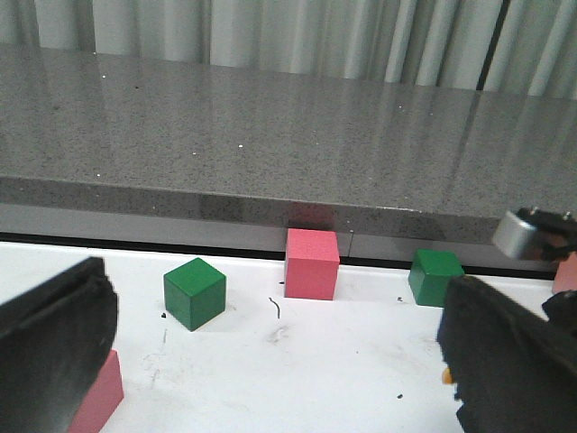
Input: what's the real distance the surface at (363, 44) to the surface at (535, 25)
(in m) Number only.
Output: 0.405
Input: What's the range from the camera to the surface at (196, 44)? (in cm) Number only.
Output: 107.5
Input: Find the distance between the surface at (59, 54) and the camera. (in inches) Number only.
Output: 39.9
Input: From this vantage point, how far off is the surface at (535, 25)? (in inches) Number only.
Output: 41.3
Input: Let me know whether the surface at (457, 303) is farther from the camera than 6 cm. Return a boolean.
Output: true
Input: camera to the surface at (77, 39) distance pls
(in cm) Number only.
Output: 107.1
